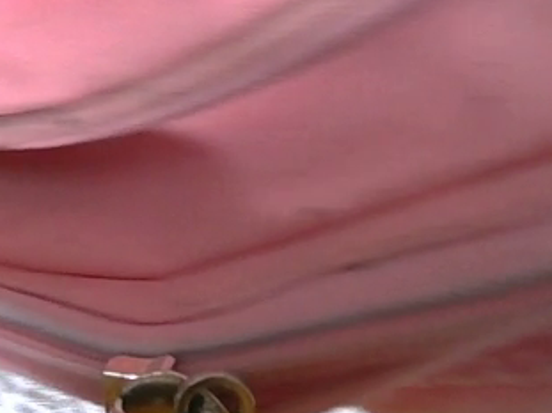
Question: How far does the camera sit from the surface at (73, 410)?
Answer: approximately 0.159m

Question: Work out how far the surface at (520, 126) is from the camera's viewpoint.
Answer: approximately 0.112m

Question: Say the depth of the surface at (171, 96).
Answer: approximately 0.101m

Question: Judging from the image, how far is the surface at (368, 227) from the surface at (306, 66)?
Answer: approximately 0.027m

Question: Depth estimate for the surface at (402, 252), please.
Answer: approximately 0.110m

